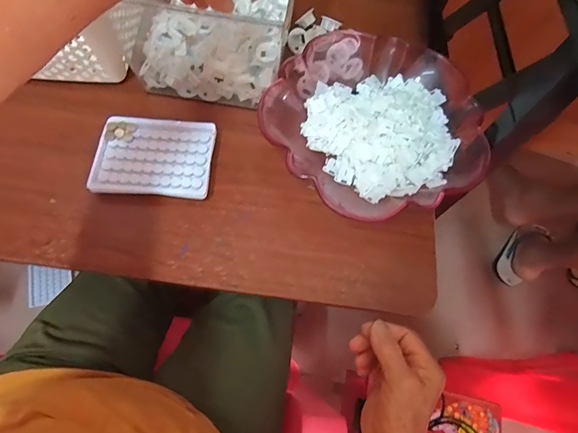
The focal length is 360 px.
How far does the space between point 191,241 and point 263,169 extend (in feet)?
0.408

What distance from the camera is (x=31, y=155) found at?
425 mm

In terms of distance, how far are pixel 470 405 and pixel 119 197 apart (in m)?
0.550

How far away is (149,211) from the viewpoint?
40.8 cm

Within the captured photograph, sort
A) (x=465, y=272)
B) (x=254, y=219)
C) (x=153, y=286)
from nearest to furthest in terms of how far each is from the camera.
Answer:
(x=254, y=219) < (x=153, y=286) < (x=465, y=272)

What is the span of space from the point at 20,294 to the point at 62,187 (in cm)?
65.8

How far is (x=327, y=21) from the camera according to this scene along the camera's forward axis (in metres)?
0.519

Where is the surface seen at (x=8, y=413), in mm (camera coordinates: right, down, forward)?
(-247, 174, 315)

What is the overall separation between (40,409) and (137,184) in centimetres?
22.9

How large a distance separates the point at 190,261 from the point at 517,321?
2.797 ft

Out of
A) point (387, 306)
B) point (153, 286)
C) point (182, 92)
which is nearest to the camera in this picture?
point (387, 306)

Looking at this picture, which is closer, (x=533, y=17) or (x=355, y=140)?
(x=355, y=140)

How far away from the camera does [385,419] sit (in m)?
0.298

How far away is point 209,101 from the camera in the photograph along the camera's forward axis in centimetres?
47.4

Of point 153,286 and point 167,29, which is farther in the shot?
point 153,286

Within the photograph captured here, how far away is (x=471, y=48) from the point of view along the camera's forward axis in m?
0.540

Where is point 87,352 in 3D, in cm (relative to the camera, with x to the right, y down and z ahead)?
(-26.6, 18.0, 47.1)

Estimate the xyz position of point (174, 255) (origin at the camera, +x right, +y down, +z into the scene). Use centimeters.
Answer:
(-12.5, 4.2, 39.2)

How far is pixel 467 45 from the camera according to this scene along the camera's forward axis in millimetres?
544

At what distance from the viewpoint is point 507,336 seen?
88.3 cm

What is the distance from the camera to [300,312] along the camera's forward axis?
872 millimetres

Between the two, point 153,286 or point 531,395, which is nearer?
point 153,286
